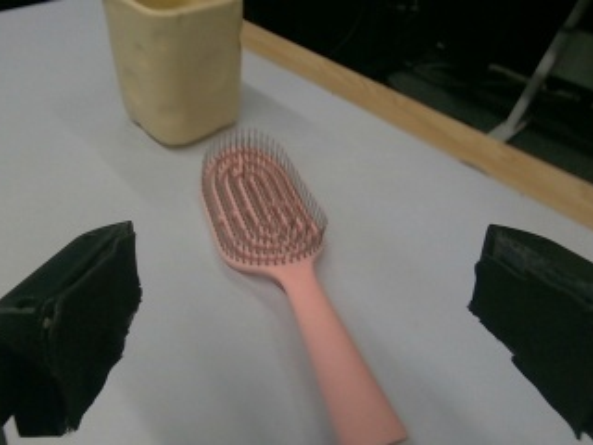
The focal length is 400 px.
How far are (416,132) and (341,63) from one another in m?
1.349

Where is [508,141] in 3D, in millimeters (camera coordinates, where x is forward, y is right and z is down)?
(1563, 786, -301)

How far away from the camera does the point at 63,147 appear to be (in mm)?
316

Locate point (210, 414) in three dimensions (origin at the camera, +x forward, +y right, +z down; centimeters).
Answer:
(19.5, -4.3, 9.4)

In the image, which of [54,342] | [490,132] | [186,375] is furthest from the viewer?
[490,132]

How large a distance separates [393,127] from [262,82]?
0.144m

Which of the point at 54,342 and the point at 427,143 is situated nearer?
the point at 54,342

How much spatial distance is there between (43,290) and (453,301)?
246mm

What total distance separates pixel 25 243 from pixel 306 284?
0.184 metres

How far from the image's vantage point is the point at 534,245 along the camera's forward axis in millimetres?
80

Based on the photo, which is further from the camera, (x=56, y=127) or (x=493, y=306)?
(x=56, y=127)

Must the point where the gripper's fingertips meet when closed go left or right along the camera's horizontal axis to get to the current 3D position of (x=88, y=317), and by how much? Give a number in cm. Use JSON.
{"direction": "left", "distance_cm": 3.6}

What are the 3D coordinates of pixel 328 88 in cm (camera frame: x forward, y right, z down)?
(47.6, 3.7, -15.8)

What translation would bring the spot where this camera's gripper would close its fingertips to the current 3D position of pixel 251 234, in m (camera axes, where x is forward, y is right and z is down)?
(0.154, -0.030, 0.002)

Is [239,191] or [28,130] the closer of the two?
[239,191]

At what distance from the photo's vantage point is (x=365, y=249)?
28.2cm

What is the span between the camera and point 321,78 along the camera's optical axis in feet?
1.602

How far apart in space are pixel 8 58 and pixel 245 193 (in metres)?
0.329

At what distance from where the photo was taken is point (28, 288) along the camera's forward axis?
0.061 meters

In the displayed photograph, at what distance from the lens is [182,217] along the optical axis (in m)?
0.280

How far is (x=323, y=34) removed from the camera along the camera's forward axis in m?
1.598

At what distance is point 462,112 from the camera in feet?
5.583

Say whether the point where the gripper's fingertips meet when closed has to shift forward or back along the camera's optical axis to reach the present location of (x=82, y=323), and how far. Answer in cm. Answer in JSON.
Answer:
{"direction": "back", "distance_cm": 4.8}

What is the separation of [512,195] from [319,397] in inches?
9.41

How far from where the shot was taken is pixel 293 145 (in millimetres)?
355

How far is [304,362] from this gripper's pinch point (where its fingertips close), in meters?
0.128

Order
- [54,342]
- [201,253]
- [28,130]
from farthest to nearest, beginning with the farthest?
[28,130], [201,253], [54,342]
